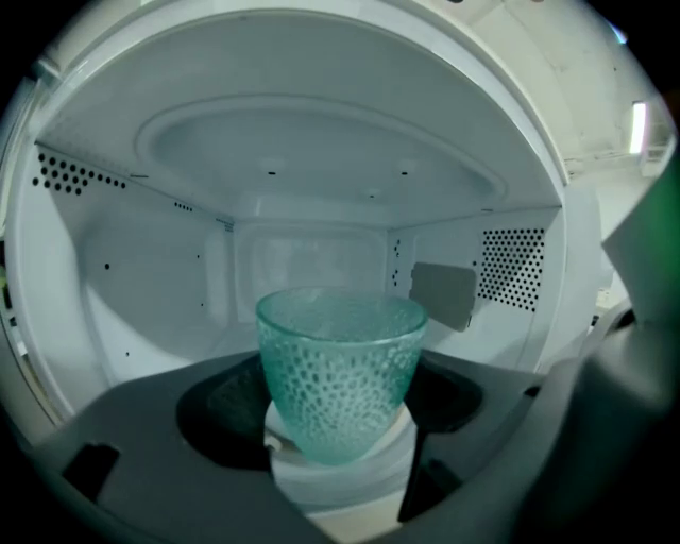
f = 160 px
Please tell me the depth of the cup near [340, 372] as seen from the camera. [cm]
approximately 4.8 centimeters
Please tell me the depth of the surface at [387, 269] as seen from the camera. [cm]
approximately 29.2 centimeters
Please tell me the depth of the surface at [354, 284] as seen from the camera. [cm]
approximately 28.9 centimeters
